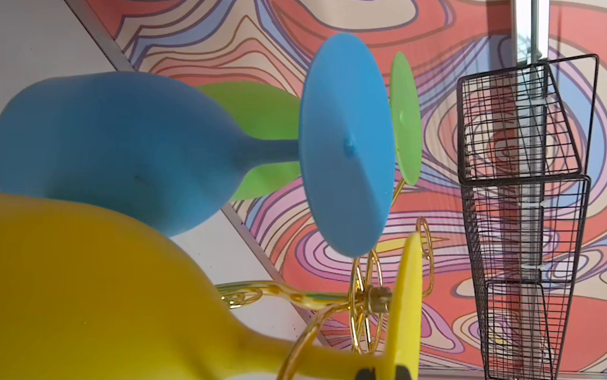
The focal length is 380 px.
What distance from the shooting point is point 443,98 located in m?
0.44

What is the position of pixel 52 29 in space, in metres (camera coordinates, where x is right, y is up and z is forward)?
(-0.240, 0.149, 0.422)

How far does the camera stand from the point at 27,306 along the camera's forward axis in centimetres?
11.6

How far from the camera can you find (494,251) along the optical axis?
1.929ft

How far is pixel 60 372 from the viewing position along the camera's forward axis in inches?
4.49

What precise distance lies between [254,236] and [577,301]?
0.60m

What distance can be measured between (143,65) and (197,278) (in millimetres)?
453

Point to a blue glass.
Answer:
(108, 144)

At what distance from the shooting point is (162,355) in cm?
11.8

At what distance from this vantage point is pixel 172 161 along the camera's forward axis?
0.597 feet

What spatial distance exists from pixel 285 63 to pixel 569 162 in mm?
382

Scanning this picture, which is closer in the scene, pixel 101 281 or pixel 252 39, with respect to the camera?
pixel 101 281

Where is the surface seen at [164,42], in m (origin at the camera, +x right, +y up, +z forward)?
(-0.159, 0.165, 0.485)

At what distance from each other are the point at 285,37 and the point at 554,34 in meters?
0.29

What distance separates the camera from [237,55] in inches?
18.68

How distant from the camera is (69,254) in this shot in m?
0.12

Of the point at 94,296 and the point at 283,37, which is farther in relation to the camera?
the point at 283,37

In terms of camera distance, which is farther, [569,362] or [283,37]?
[569,362]
